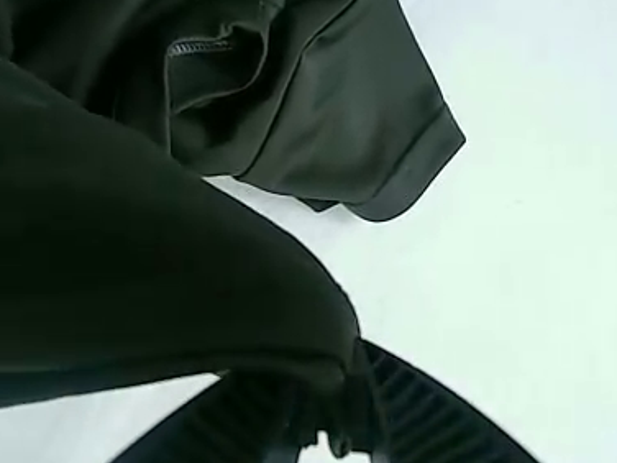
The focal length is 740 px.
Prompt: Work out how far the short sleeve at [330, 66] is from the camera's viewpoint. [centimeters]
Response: Depth: 27.3 cm.

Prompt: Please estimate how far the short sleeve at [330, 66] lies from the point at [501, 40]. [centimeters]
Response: The distance is about 10.4 cm.

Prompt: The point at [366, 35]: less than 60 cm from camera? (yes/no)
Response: yes

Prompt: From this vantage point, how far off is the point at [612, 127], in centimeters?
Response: The depth is 36.0 cm.

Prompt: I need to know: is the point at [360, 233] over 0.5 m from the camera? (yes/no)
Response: no

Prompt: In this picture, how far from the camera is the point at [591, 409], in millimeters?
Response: 367 mm.

